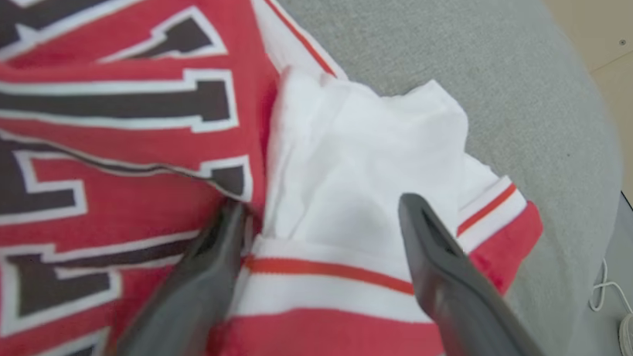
[request] Please verify whether the lens is less than 10 cm from point (301,4). (Y/N)
[reply] N
[request] Check whether the distance from the camera to point (573,213) exceeds 10 cm. (Y/N)
[reply] Y
[request] How far does point (555,292) lie from the point of view of this shot? Tell me briefly.
[reply] Roughly 24 cm from the viewpoint.
